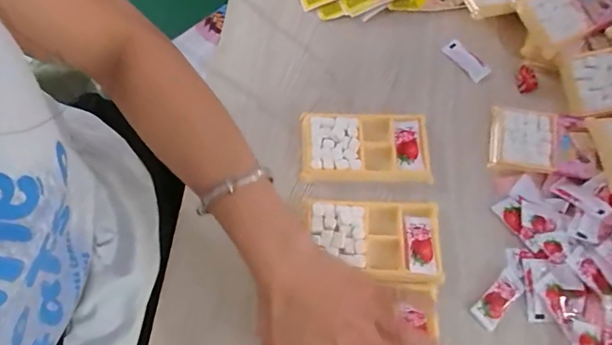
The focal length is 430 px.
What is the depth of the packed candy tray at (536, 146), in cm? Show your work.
Edge pixels: (489, 138), (594, 146)
True span: about 11.2 cm
Span in pixels = sqrt((594 - 489)^2 + (146 - 138)^2) = 105 px
Depth = focal length * true span / span in pixels = 430 * 11.2 / 105 = 45.9 cm
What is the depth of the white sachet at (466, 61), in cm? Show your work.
Edge pixels: (448, 43), (484, 77)
True span: about 5.9 cm
Span in pixels = sqrt((484 - 448)^2 + (77 - 43)^2) = 50 px
Depth = focal length * true span / span in pixels = 430 * 5.9 / 50 = 50.7 cm
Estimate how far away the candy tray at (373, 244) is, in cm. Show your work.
Edge pixels: (313, 239), (439, 242)
True span: about 12.3 cm
Span in pixels = sqrt((439 - 313)^2 + (242 - 239)^2) = 126 px
Depth = focal length * true span / span in pixels = 430 * 12.3 / 126 = 42.0 cm
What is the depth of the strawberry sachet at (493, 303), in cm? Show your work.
Edge pixels: (518, 276), (479, 322)
True span: about 5.7 cm
Span in pixels = sqrt((518 - 479)^2 + (322 - 276)^2) = 60 px
Depth = focal length * true span / span in pixels = 430 * 5.7 / 60 = 40.9 cm
